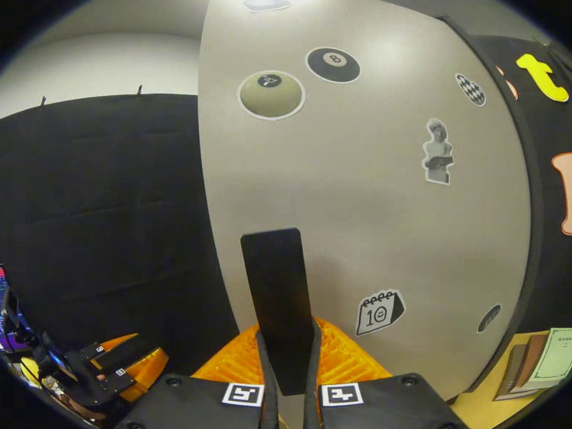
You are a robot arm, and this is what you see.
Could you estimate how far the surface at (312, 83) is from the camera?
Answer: 13.9 centimetres
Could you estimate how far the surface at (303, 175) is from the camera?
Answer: 13.6 centimetres
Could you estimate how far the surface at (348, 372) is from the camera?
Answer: 7.0 centimetres
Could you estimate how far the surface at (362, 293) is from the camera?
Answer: 13.8 centimetres
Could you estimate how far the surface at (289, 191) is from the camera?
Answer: 13.6 centimetres
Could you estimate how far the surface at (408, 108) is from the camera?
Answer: 14.2 centimetres
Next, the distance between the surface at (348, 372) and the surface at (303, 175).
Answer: 12.0 centimetres
